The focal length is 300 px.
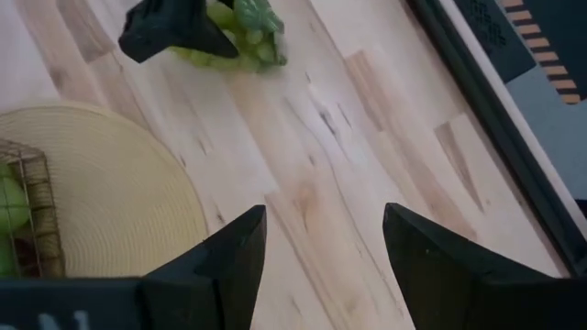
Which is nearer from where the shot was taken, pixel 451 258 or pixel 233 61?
pixel 451 258

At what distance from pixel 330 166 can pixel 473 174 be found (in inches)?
6.16

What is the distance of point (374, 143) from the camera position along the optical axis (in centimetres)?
33.0

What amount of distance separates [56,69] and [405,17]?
41.2 centimetres

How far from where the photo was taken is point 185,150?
1.103 ft

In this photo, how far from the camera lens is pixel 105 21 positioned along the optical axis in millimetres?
351

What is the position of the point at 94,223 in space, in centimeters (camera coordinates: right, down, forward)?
(-22.4, 6.4, 33.1)

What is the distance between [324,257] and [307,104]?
6.69 inches

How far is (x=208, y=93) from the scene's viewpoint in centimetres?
34.0

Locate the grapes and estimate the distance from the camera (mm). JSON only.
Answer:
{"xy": [240, 37], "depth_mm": 320}

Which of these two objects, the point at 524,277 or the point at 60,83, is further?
the point at 60,83

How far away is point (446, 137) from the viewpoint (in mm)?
327

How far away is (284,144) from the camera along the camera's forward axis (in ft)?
1.093

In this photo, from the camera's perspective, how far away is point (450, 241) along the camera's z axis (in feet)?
0.243

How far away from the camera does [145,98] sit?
342mm

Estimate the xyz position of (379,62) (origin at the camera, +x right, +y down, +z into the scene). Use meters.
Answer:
(0.095, -0.117, 0.336)

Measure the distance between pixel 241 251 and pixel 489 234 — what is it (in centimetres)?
33.5

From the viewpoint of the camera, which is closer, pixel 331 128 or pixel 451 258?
pixel 451 258
